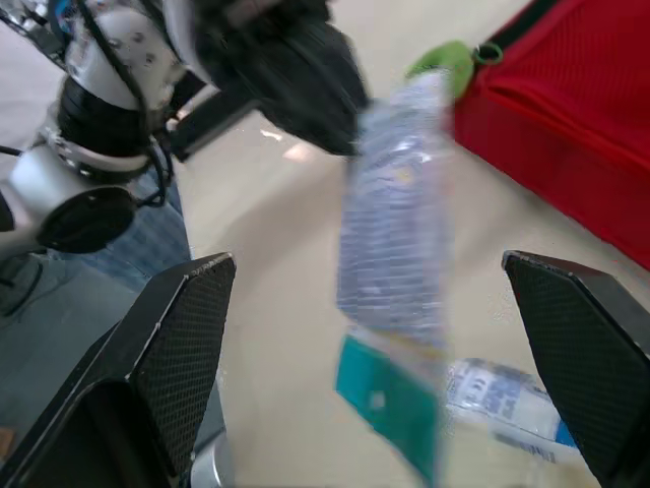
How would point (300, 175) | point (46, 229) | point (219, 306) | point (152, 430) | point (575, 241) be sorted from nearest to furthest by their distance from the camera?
1. point (152, 430)
2. point (219, 306)
3. point (575, 241)
4. point (46, 229)
5. point (300, 175)

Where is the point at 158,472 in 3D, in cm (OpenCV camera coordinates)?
(-2.7, 3.7, 6.3)

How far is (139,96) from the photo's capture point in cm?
24.9

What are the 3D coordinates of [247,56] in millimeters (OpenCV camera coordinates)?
(-32, -73, 155)

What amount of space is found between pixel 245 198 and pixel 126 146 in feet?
0.437

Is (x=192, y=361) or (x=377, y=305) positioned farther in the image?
(x=377, y=305)

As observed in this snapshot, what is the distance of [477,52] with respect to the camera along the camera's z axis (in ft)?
0.944

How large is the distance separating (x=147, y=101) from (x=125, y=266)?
57.3 centimetres

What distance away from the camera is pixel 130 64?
0.773ft

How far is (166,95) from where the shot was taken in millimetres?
266

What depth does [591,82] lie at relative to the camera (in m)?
0.230

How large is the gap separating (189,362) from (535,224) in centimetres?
20.9

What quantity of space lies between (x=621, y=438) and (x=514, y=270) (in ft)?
0.138

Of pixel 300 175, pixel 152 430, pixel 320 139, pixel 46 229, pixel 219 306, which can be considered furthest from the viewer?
pixel 300 175

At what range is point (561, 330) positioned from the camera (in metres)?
0.078

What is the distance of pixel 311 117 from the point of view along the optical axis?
5.69 inches

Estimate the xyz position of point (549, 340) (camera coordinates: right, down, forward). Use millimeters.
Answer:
(46, 20, 82)

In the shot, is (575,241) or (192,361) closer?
(192,361)

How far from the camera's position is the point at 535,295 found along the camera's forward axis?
0.288 feet

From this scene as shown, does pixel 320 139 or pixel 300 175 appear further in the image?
pixel 300 175

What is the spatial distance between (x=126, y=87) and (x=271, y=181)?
162 millimetres

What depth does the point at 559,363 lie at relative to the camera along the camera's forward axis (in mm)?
79

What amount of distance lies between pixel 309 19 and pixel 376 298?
120 mm
